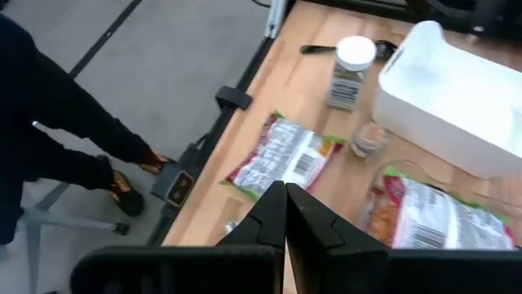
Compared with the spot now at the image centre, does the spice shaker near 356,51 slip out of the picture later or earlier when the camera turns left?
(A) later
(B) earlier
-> (B)
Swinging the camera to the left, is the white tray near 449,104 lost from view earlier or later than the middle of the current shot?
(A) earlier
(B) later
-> (A)
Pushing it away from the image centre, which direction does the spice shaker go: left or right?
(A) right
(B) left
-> (A)
